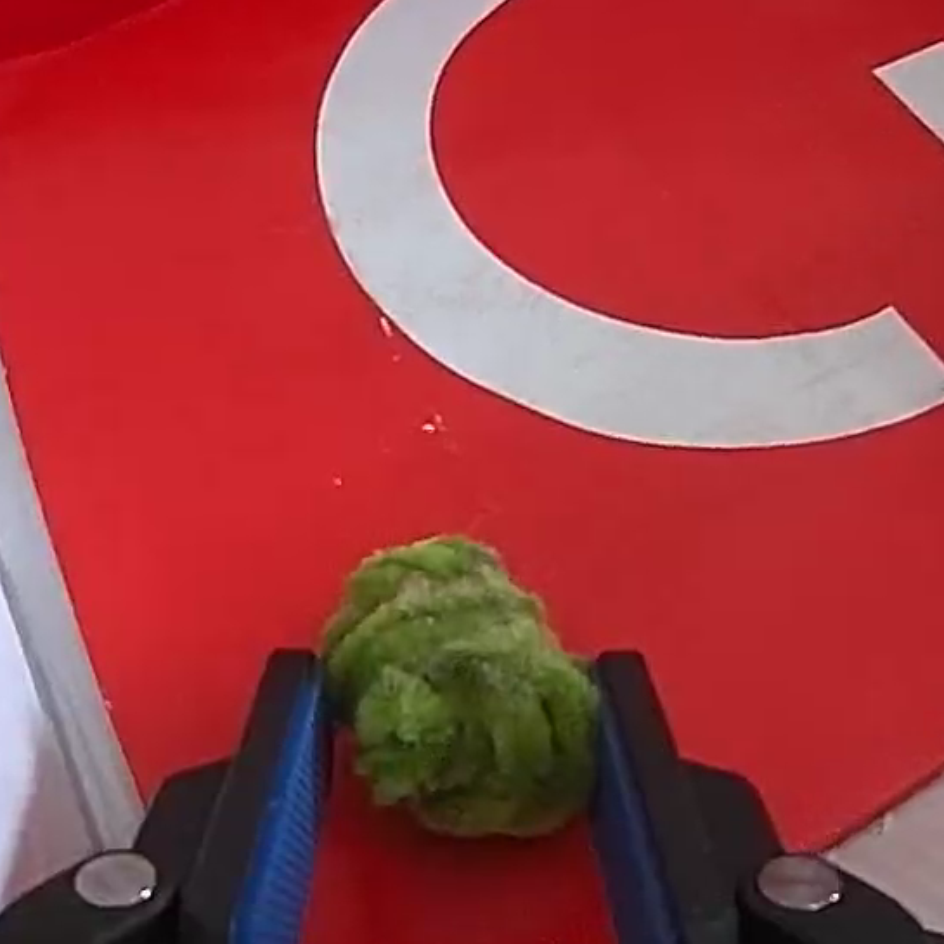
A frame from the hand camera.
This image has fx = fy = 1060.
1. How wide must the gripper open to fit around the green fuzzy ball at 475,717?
24 mm
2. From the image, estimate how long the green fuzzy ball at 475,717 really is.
35 mm
